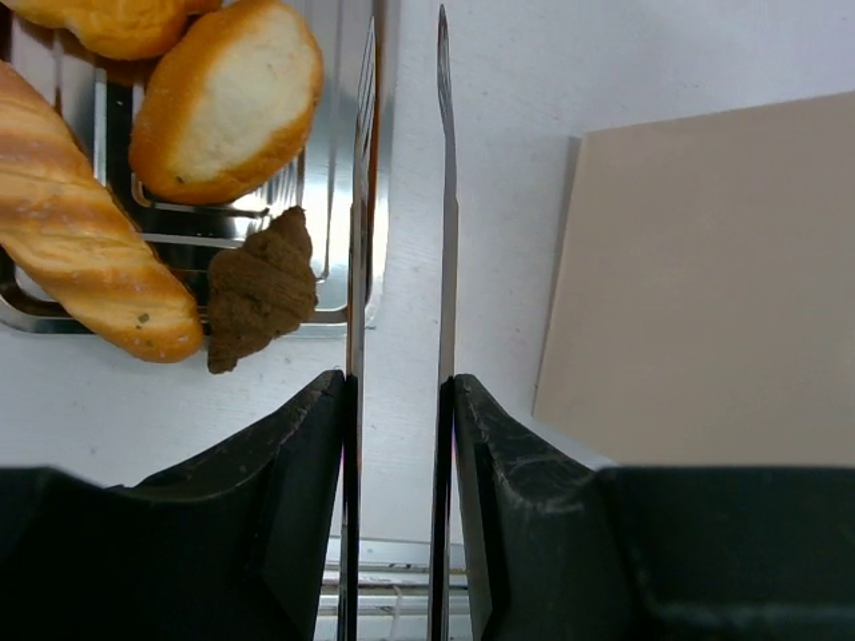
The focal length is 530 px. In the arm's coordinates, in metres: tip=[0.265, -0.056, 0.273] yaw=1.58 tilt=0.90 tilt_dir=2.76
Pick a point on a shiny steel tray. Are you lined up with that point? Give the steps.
Shiny steel tray: pixel (96, 94)
Going straight down, the gripper lands at: (274, 328)
Gap right in the image ≈ -0.100 m
Gap up in the image ≈ 0.149 m
Image right, in the arm's axes = (cos(yaw), sin(yaw)) = (cos(1.58), sin(1.58)) = (-0.009, 1.000)
Image up, in the arm's axes = (-sin(yaw), cos(yaw)) = (-1.000, -0.009)
Move = gap right · image right + gap up · image up = -0.100 · (-0.009, 1.000) + 0.149 · (-1.000, -0.009) = (-0.148, -0.101) m
Goal = tip + move = (0.265, -0.056) + (-0.148, -0.101) = (0.117, -0.157) m
Length of the move = √((-0.148)² + (-0.101)²) = 0.179 m
Lined up (within 0.02 m)? 0.179 ≥ 0.02, so no
